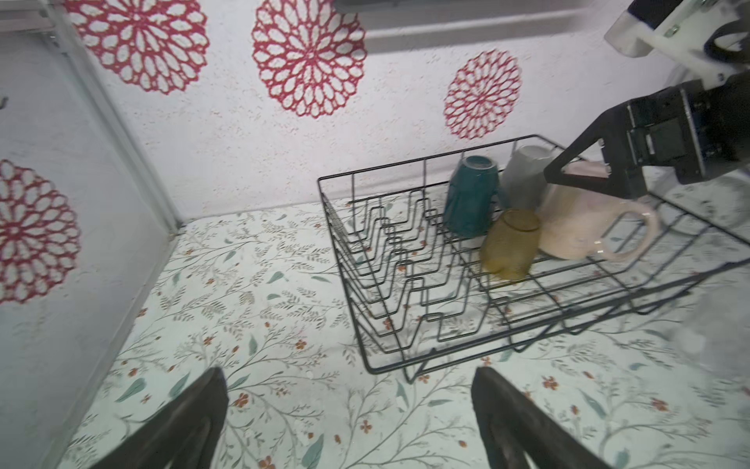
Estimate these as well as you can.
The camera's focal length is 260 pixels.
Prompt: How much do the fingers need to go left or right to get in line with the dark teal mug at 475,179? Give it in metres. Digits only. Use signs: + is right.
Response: 0.182

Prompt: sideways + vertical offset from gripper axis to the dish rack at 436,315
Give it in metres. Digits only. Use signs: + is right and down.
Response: 0.112, 0.179

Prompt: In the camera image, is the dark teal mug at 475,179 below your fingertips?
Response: no

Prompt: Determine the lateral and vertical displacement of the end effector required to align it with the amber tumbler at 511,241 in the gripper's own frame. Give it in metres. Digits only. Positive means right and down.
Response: 0.215, 0.087

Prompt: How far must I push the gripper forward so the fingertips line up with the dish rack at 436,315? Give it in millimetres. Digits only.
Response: 220

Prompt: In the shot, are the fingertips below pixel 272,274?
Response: yes

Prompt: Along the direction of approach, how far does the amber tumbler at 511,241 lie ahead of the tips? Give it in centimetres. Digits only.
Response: 25.6

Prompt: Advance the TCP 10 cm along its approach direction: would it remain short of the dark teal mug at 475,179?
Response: yes

